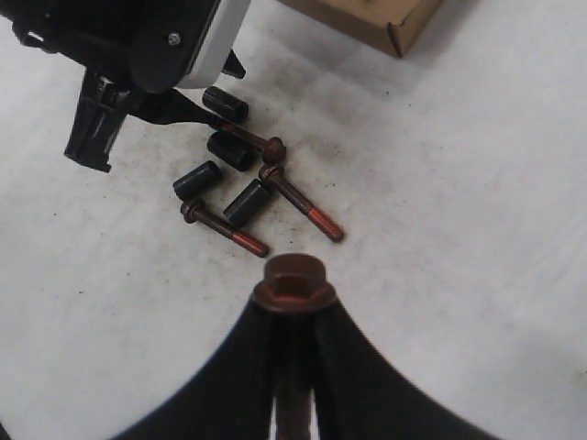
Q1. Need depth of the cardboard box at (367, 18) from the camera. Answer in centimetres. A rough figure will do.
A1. 28 centimetres.

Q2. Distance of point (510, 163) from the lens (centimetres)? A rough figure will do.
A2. 27 centimetres.

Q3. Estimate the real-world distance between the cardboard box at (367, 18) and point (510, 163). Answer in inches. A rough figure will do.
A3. 5 inches.

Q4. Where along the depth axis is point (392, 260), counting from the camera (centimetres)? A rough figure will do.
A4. 28 centimetres.

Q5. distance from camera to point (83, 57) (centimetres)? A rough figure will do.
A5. 23 centimetres.

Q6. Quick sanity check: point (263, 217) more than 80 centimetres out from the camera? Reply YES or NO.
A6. NO.

